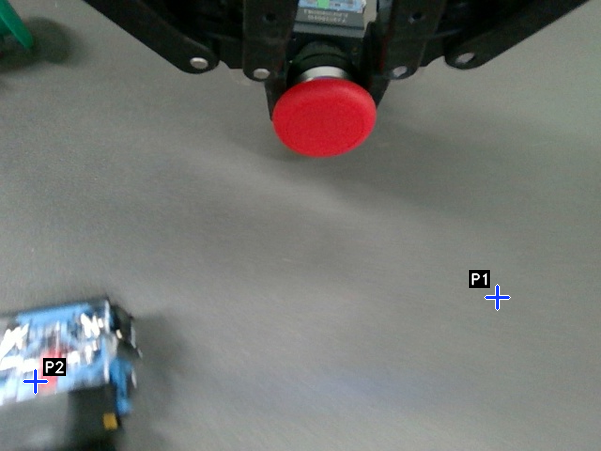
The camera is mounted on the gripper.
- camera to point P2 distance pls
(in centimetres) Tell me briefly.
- Looks like 10.1 cm.
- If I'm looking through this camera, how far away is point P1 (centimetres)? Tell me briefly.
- It's roughly 15.7 cm from the lens.
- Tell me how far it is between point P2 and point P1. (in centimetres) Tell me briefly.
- About 17.0 cm.
